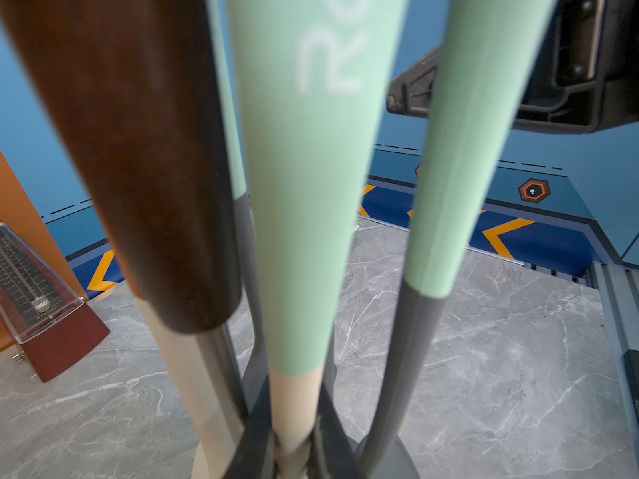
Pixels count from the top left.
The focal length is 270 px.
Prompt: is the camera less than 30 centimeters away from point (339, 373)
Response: no

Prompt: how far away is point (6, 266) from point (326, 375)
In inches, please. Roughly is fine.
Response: ~16 inches

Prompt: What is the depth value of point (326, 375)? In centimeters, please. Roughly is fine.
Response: ~27 centimeters

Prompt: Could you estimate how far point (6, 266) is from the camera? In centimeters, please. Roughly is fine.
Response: ~29 centimeters

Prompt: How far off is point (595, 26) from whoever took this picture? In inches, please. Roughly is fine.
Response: ~5 inches

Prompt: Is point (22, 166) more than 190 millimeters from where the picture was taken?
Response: yes

